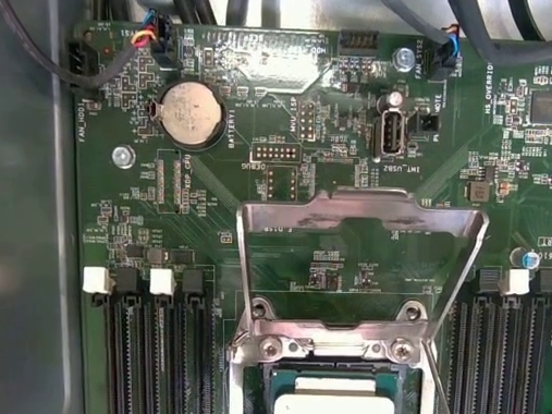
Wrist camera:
Query: What is the Euclidean distance between the motherboard @ x=322, y=163 and the coin cell battery @ x=189, y=114, in centimetres? No need to be exact. Just the number.
Result: 5
Query: would the coin cell battery @ x=189, y=114 be more than 4.1 cm across
Result: no
Query: What's the camera's distance to the motherboard @ x=322, y=163, in centimetres? No need to be exact. Just the number.
Result: 15
